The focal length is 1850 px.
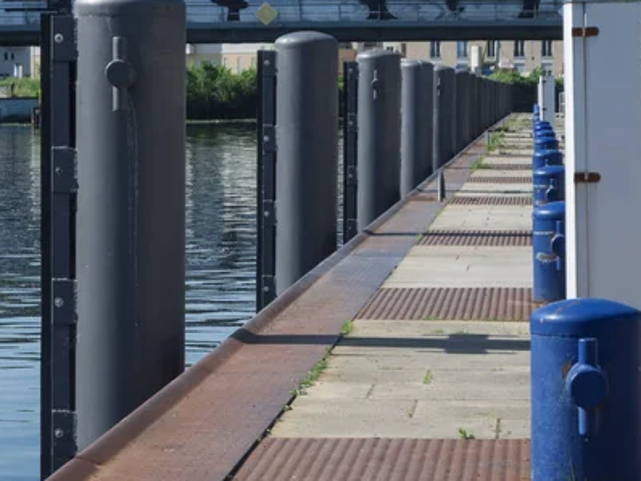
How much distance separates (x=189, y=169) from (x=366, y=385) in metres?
37.3

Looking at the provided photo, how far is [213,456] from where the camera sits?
643cm

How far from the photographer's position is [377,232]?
16.0m

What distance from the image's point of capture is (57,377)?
7.51 meters

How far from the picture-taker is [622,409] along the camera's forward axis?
5.72 meters

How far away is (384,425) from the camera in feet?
23.1

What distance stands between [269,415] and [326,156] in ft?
19.1

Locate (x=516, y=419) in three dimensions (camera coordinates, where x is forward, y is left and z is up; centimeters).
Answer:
(712, -75, -69)

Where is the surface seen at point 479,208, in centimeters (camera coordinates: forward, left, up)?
(1952, -167, 34)

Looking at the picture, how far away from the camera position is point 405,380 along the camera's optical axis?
8053mm

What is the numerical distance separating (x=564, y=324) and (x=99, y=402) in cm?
243

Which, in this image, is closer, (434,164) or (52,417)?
(52,417)

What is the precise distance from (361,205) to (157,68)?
10360mm

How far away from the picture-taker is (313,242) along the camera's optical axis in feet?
42.2

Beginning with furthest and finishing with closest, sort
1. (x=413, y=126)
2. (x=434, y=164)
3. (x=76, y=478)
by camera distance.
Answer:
(x=434, y=164) → (x=413, y=126) → (x=76, y=478)

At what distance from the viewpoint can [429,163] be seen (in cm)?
2600

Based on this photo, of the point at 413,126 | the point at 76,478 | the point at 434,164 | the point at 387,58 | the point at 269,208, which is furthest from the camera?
the point at 434,164

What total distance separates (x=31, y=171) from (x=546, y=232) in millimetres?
36170

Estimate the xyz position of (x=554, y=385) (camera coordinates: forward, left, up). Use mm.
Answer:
(5716, -724, -448)

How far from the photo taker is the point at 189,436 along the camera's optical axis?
22.0 ft

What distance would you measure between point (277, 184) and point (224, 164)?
35567 mm

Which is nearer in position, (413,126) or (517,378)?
(517,378)

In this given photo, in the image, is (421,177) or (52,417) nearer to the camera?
(52,417)
